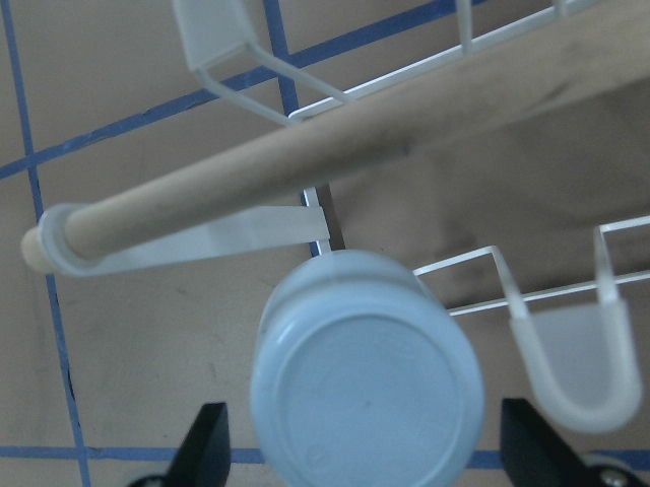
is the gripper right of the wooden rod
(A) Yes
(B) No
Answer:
B
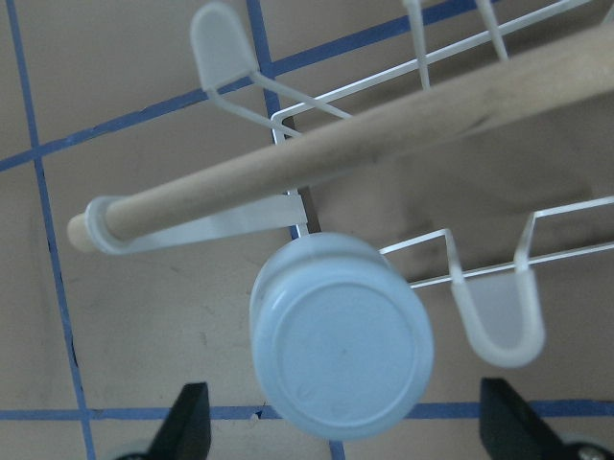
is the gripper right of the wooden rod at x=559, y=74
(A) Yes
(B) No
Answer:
B
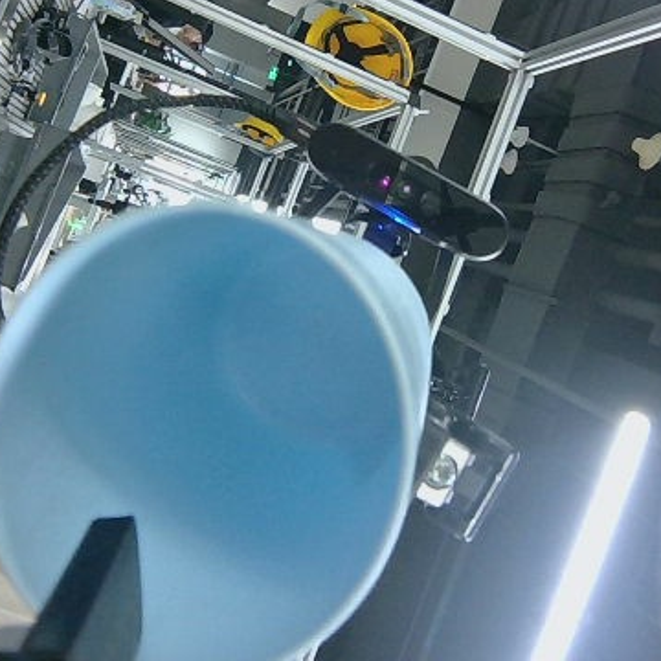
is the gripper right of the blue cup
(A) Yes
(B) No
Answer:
A
